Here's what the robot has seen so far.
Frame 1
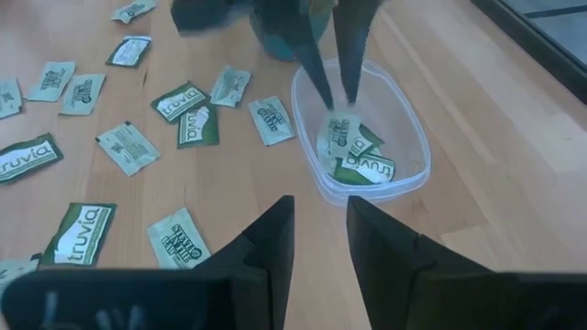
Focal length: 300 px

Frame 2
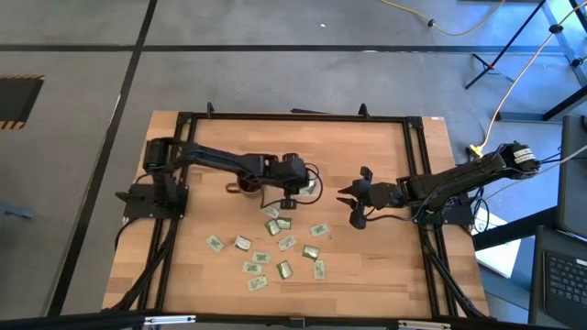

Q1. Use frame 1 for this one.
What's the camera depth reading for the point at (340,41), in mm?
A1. 209 millimetres

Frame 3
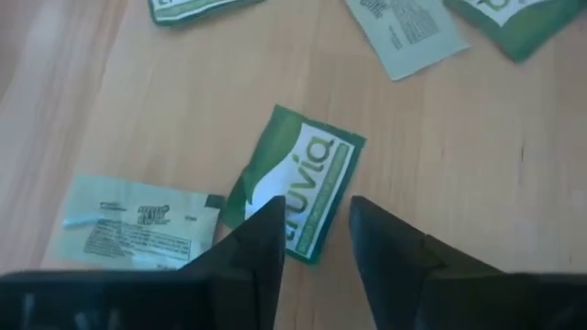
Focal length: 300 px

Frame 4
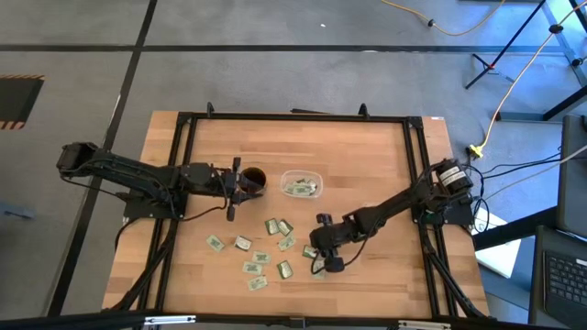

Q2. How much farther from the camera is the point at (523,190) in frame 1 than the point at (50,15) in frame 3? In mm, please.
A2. 120 millimetres

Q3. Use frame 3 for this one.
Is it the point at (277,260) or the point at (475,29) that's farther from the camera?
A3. the point at (475,29)

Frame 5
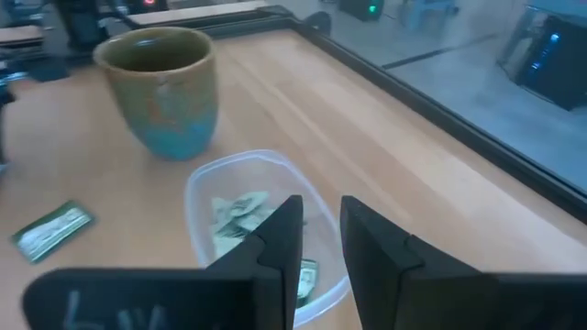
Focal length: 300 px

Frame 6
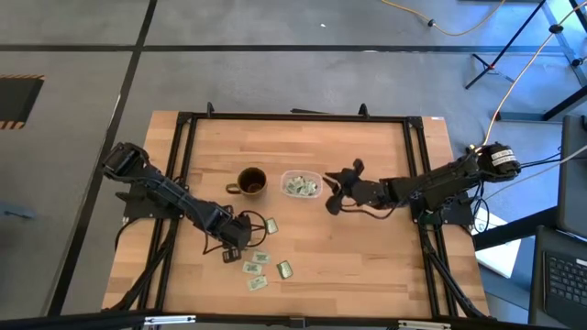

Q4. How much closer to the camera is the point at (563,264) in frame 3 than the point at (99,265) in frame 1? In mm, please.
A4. 120 millimetres

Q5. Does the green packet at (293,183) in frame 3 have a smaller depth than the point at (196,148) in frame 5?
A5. yep

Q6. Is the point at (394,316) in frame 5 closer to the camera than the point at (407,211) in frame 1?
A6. yep

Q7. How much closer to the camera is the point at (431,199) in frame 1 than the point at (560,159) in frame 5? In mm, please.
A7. 1551 millimetres

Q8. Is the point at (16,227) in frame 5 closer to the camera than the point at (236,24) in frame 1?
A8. yep

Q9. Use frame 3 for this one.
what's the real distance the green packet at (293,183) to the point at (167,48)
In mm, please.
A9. 86 millimetres

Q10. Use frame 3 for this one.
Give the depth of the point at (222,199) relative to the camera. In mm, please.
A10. 116 millimetres

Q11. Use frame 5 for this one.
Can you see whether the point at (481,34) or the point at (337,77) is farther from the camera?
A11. the point at (481,34)

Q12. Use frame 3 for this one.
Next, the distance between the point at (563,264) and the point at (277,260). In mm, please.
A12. 96 millimetres

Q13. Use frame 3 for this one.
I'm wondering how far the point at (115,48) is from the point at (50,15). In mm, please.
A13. 44 millimetres

